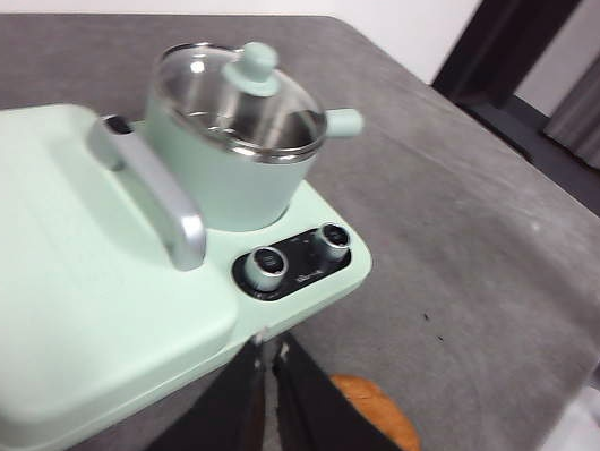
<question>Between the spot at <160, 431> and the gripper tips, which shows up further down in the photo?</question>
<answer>the spot at <160, 431></answer>
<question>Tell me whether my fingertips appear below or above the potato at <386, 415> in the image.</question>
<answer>above</answer>
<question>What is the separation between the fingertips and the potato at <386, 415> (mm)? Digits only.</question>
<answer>295</answer>
